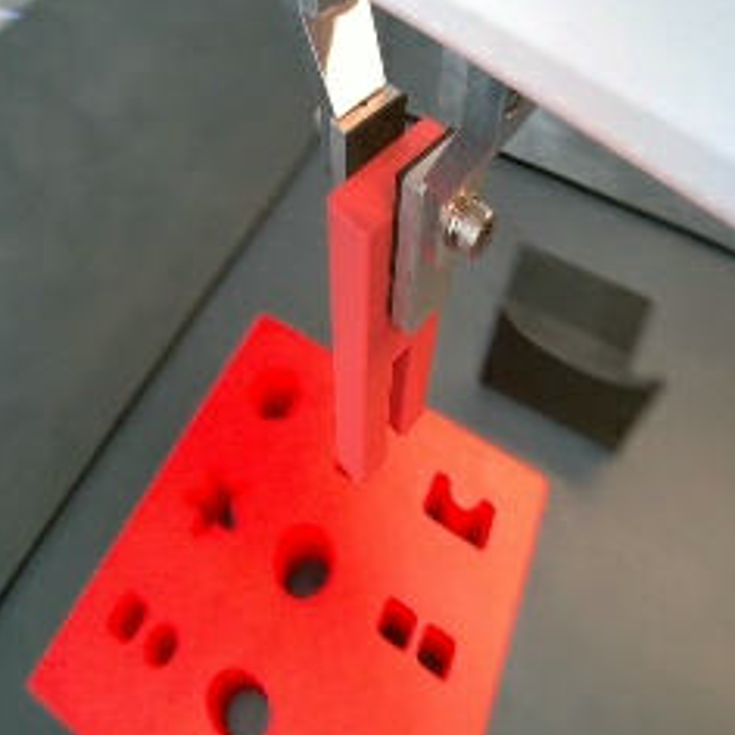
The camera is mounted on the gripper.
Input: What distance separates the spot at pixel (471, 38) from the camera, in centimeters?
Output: Depth: 8 cm.
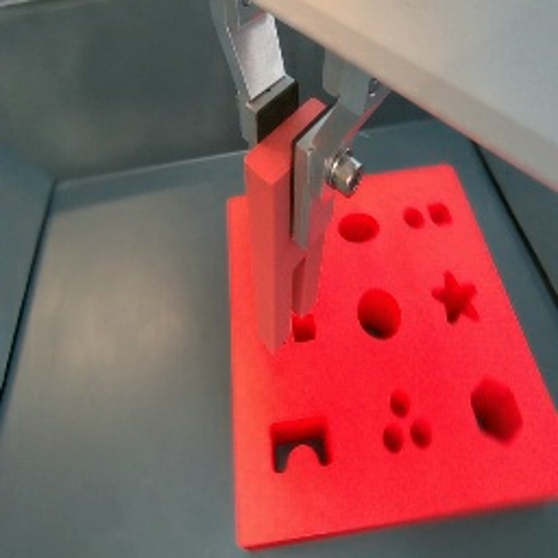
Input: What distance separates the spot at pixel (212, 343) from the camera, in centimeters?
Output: Depth: 33 cm.
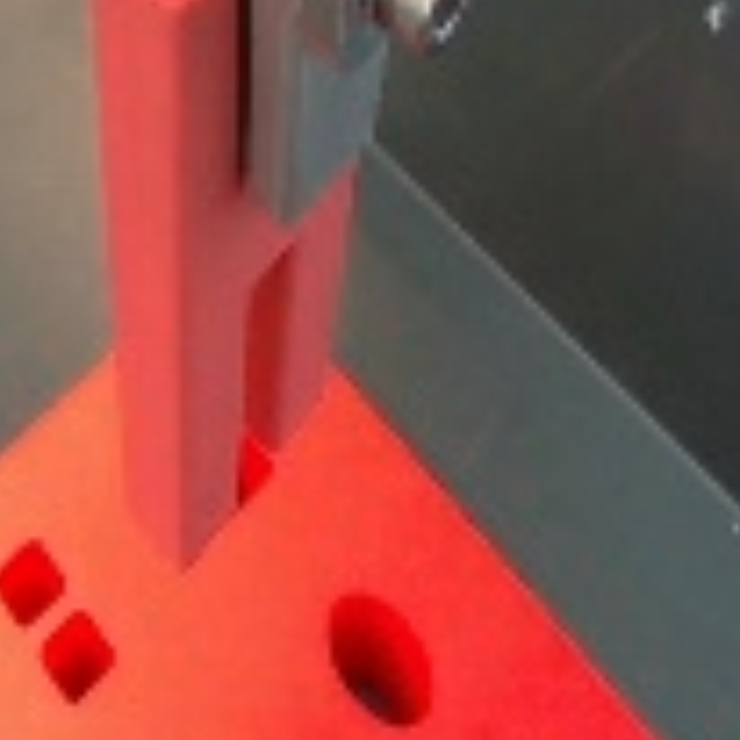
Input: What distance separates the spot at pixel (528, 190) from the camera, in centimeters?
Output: Depth: 47 cm.
